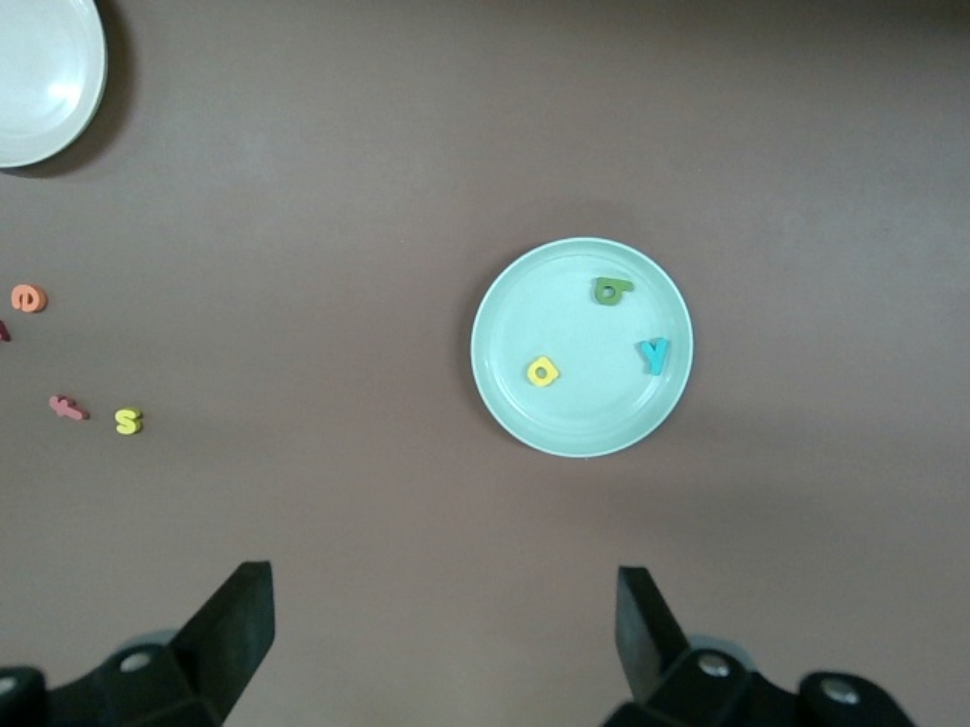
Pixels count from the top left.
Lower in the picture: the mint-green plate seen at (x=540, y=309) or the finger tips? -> the finger tips
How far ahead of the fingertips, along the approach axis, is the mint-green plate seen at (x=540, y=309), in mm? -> 383
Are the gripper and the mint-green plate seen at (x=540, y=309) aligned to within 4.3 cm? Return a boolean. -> false
